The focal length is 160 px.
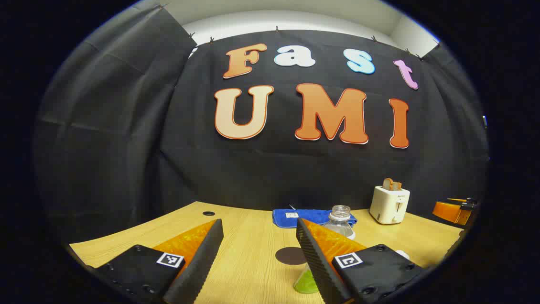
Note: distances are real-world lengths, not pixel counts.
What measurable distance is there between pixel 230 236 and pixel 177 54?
126.4cm

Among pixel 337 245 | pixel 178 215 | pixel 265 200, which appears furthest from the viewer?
pixel 265 200

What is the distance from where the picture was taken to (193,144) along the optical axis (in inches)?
28.89

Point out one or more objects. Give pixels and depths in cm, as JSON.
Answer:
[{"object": "dark round coaster", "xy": [289, 255], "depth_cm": 31.0}, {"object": "bottle", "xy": [340, 220], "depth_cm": 16.8}]

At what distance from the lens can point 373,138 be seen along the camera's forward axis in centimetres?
63.4

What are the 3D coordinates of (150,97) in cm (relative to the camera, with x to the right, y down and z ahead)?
(-67.9, -36.7, 62.9)

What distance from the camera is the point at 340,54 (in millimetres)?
689

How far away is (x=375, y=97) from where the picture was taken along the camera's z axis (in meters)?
0.633

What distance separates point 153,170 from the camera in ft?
2.204

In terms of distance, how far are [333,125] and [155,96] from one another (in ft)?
3.283

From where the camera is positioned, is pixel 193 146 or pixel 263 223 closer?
pixel 263 223

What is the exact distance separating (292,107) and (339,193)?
51.6cm

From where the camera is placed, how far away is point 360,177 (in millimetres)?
645

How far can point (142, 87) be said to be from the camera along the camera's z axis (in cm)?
55.5

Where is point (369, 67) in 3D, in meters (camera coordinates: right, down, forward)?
(0.626, -0.588, 0.648)

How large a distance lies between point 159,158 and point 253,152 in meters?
0.556

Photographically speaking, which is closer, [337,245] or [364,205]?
[337,245]

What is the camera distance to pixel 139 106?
1.870 feet
